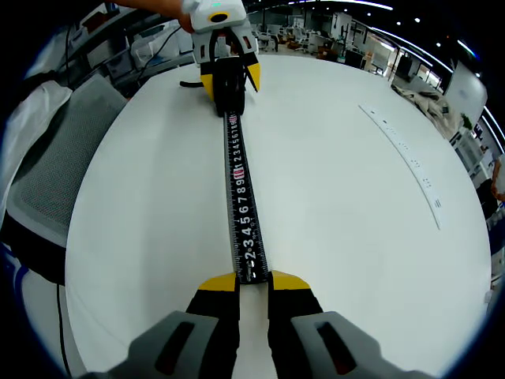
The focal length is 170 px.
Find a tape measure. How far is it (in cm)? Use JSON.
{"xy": [251, 268], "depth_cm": 11.6}
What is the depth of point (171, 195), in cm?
16.3
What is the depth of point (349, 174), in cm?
17.8
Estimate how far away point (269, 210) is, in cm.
15.5
